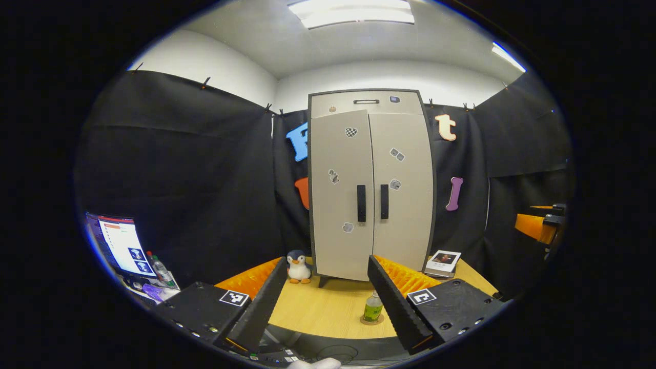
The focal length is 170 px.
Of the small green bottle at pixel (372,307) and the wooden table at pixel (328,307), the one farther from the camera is the wooden table.
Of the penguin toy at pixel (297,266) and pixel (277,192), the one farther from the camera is pixel (277,192).
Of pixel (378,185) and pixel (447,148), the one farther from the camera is pixel (447,148).
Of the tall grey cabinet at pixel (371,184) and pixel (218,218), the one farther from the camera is pixel (218,218).
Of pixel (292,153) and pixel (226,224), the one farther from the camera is pixel (292,153).
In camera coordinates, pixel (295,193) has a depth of 51.4 inches.
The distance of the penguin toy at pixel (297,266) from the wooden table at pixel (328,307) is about 12.9 inches.
